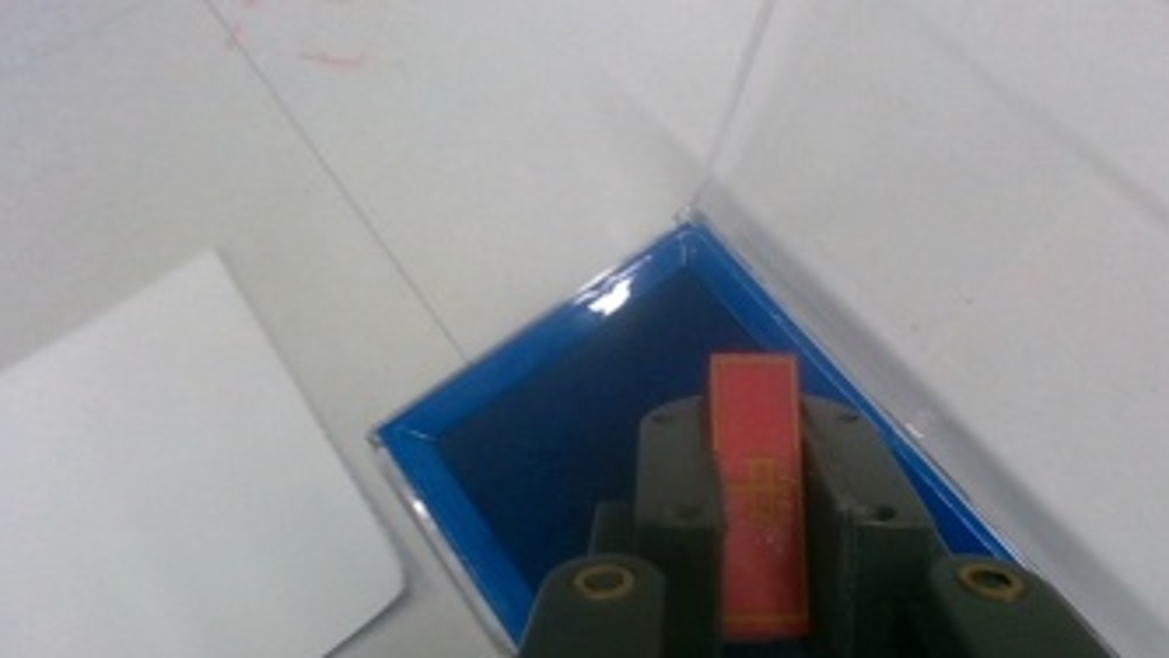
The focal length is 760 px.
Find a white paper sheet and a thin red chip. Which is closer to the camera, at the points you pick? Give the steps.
White paper sheet: at (169, 558), depth ≈ 16.2 cm
Thin red chip: at (750, 376), depth ≈ 9.6 cm
Comparison: 9.6 < 16.2
Closer: thin red chip
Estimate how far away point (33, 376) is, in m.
0.18
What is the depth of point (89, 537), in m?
0.17
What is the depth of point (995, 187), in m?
0.19
